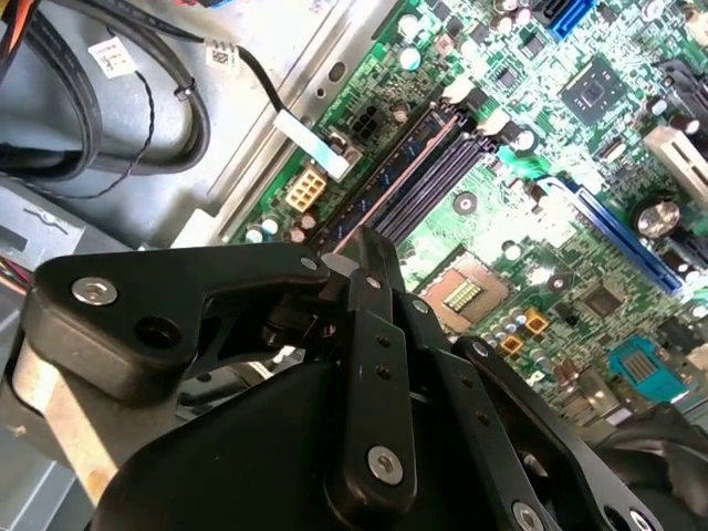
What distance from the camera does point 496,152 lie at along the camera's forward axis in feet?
0.611

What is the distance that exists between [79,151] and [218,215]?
6.6 cm

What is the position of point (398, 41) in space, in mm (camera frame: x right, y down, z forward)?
(19, -92, 178)

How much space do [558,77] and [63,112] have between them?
8.67 inches

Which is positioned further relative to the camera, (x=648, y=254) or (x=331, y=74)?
(x=648, y=254)

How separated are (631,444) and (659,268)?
0.092 m

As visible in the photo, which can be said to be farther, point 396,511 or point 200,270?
point 200,270

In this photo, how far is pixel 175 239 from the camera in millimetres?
234

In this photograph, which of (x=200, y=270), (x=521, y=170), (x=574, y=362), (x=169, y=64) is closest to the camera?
(x=200, y=270)

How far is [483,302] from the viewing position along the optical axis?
241 millimetres

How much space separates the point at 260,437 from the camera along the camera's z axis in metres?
0.066

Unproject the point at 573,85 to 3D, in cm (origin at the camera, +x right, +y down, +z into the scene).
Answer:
(9.6, -7.8, 18.8)

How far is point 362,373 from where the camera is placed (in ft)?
0.259

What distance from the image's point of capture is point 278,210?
212 mm

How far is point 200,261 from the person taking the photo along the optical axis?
9.4 centimetres

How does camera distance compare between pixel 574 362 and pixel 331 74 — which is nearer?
pixel 331 74

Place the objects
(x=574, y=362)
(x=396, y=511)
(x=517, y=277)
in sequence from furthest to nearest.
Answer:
1. (x=574, y=362)
2. (x=517, y=277)
3. (x=396, y=511)

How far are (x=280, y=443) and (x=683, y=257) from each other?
24.8cm

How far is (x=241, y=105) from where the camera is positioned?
0.203m

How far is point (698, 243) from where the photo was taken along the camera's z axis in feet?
0.729

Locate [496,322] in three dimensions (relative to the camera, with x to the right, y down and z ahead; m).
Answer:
(0.082, 0.033, 0.251)

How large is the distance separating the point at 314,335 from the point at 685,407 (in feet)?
0.773

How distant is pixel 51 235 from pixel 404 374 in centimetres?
15.7
